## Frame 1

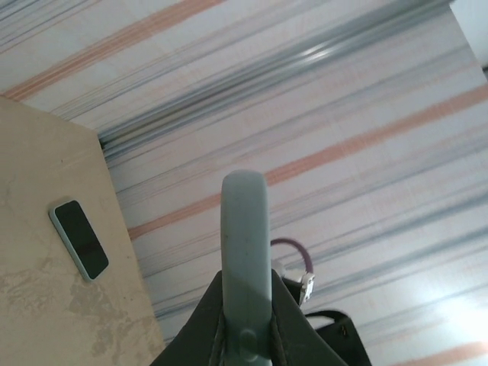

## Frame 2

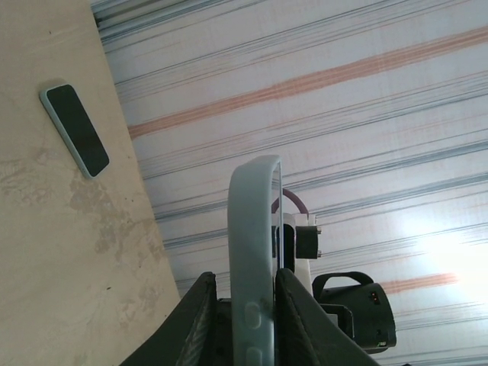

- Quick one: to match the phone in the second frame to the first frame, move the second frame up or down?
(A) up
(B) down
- (B) down
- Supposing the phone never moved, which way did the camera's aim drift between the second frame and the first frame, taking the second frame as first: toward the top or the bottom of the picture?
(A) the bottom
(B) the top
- (B) the top
